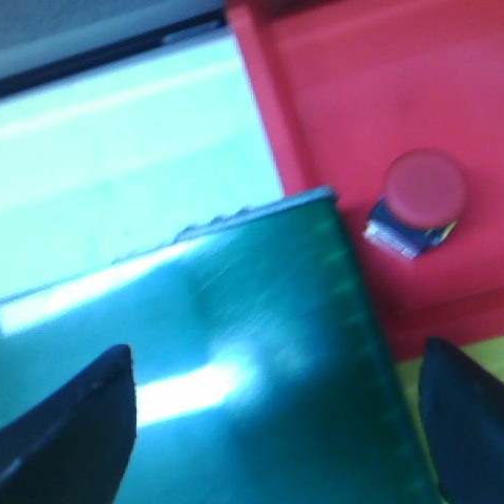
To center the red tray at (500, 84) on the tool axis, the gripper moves 13 cm to the right and 5 cm up.
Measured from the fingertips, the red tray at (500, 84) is 27 cm away.
